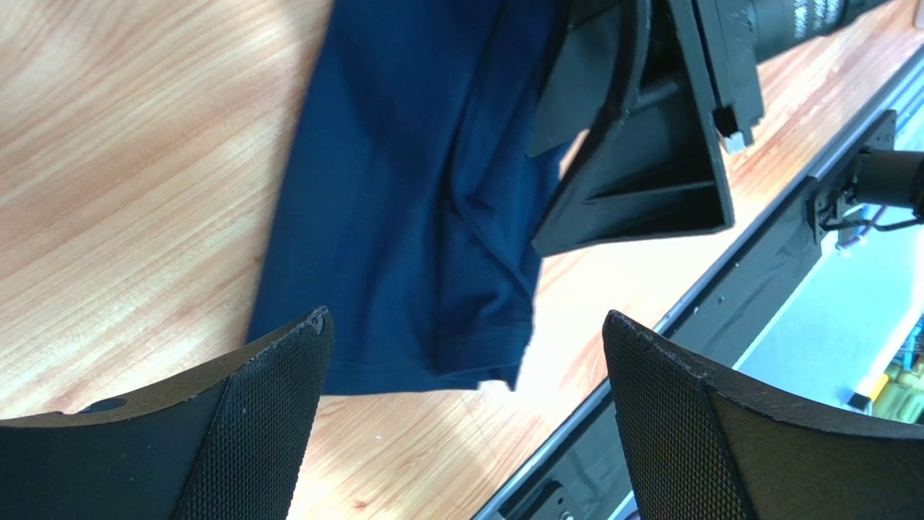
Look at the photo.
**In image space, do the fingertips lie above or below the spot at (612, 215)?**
The fingertips appear below the spot at (612, 215) in the picture.

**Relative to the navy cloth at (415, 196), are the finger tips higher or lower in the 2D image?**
The finger tips are lower in the 2D image.

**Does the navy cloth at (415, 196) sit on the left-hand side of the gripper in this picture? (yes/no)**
yes

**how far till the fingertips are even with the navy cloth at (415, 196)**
Around 0.107 m forward.

